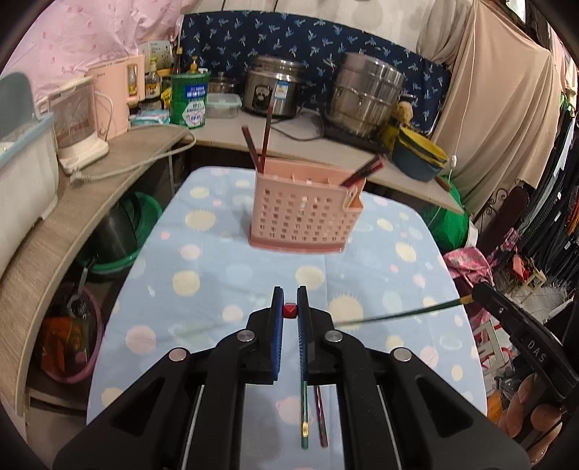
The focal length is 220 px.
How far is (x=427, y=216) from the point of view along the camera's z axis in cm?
91.5

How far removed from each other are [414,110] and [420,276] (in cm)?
94.9

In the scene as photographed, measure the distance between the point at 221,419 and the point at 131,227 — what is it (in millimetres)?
715

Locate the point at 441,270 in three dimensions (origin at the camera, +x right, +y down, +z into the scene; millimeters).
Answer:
(378, 89, 456)

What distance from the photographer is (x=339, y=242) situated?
41.6 centimetres

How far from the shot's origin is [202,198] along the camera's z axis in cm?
46.2

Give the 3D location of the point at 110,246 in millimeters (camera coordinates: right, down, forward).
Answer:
(-497, 33, 469)

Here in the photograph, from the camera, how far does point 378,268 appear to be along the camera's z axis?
414 millimetres

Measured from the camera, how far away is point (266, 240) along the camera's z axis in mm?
389

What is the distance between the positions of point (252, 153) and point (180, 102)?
491 mm

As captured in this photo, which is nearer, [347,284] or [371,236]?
[347,284]

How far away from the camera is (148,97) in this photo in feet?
1.98

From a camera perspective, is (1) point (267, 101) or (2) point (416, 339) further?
(1) point (267, 101)

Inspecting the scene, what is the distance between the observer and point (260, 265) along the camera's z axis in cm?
37.0

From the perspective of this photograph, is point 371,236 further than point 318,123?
No

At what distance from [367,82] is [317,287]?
708 mm

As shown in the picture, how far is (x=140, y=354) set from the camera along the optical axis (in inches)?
8.55

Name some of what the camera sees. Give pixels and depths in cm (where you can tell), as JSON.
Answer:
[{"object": "dark red chopstick", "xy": [320, 416], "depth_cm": 21.2}, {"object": "pink perforated utensil holder", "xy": [306, 213], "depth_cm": 34.8}, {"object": "pink kettle", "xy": [112, 98]}, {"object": "green tin", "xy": [190, 99], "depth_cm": 53.8}, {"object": "green chopstick", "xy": [394, 316]}]
